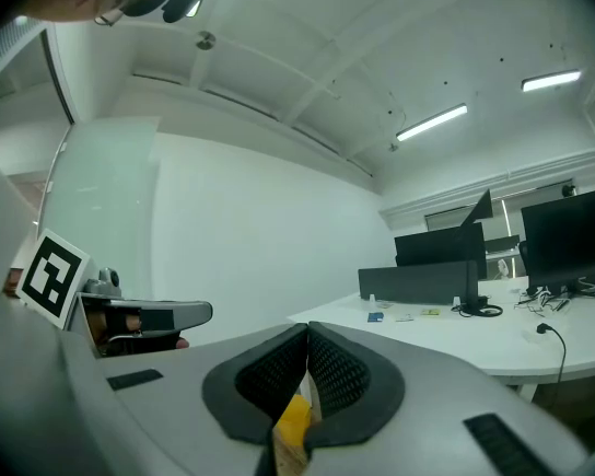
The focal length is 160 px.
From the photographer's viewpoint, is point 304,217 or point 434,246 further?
point 304,217

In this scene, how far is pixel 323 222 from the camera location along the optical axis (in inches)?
94.52

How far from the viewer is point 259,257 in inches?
67.88

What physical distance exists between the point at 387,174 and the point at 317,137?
208.0 cm

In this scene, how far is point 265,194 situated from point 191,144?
992 mm

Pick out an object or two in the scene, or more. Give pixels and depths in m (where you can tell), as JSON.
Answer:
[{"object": "surface black monitors", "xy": [574, 239]}, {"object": "low dark divider", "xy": [416, 285], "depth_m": 0.872}]

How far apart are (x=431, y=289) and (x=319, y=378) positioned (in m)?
1.086

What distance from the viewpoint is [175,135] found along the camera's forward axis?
139.1cm

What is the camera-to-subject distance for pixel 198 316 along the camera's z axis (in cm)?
15.2

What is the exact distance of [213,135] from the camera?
179.2 cm

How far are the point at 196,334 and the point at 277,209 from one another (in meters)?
1.554

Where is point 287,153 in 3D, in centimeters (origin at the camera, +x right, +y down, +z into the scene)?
(-17.8, -134.8, 247.9)

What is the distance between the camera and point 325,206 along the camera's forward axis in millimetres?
2506

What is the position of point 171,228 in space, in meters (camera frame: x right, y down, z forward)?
(-1.126, -0.090, 1.285)

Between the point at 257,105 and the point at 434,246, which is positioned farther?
the point at 257,105

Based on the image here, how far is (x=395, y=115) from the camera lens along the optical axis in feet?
7.540

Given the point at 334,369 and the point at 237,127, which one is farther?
the point at 237,127

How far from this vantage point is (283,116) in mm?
2424
